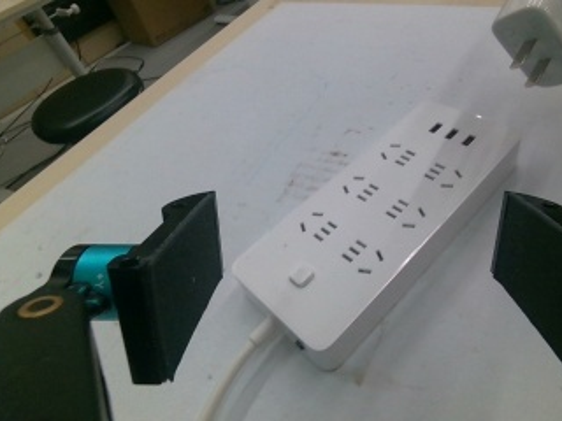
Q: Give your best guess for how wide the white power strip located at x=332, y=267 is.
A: 0.090 meters
